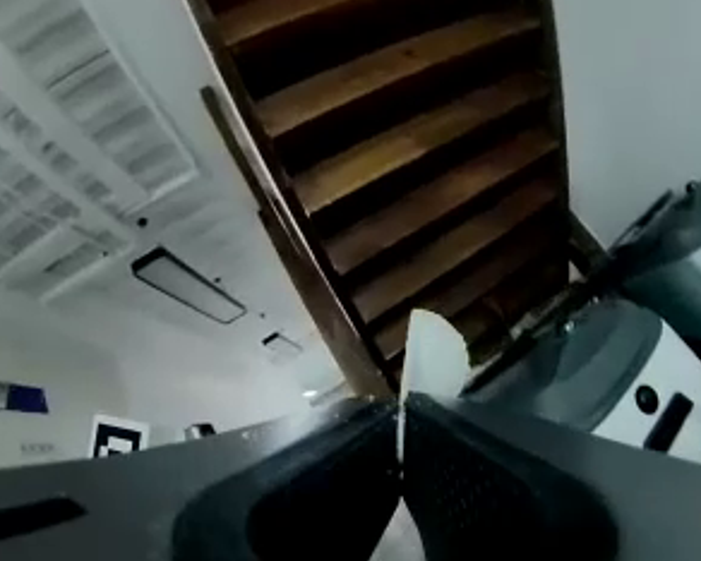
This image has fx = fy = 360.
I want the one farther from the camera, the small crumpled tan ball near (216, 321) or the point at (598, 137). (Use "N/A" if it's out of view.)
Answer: N/A
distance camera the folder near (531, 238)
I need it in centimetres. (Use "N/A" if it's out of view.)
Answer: N/A
the depth at the point at (212, 118) (centimetres)?
Answer: 130.0 cm.
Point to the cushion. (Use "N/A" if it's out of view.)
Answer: N/A
Give the pixel coordinates of the staircase. (Use "N/A" if it's out of view.)
Answer: (361, 41)
